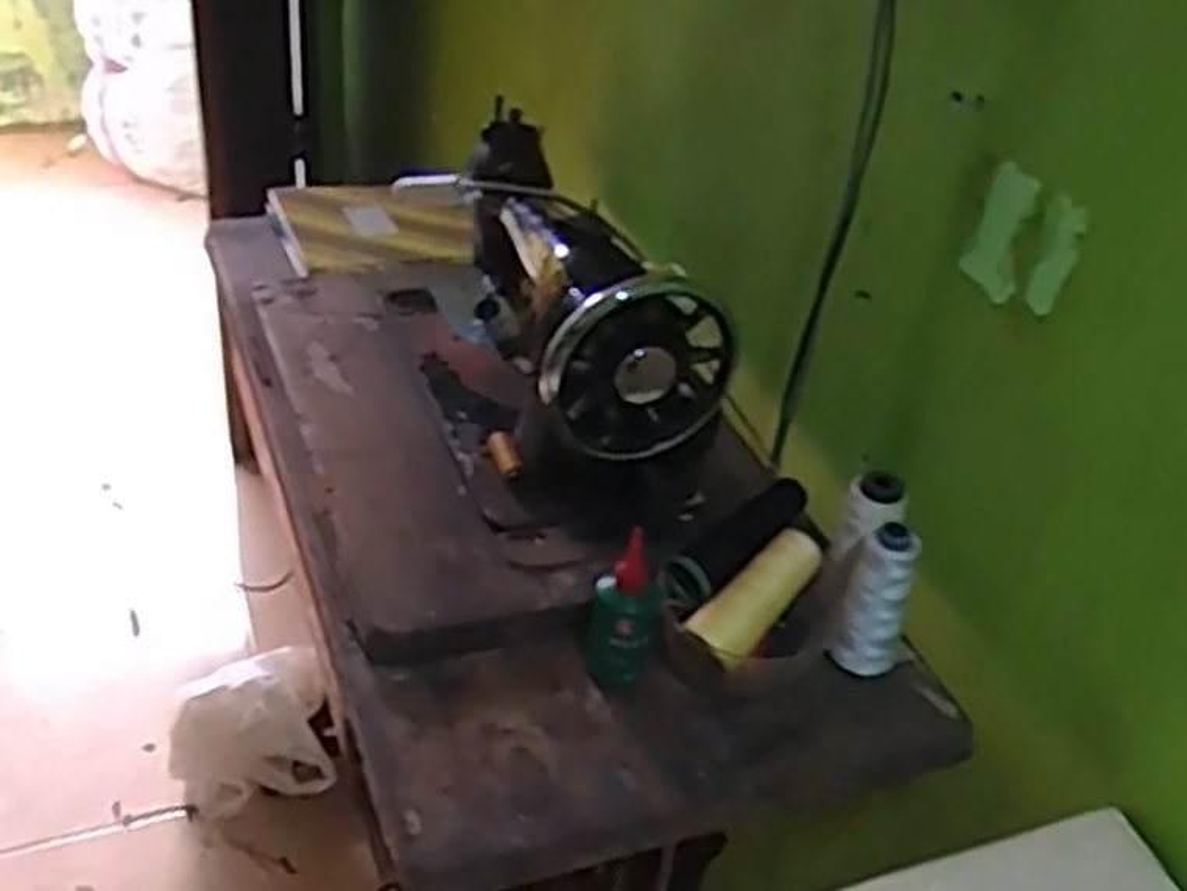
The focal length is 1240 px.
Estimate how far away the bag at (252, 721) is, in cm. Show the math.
Opposite edges: (169, 744), (325, 701)
Actual span ≈ 20.3 cm
Span in pixels = √((325 - 169)² + (744 - 701)²) = 162 px
Depth = focal length × actual span / span in pixels = 1240 × 20.3 / 162 = 155.4 cm
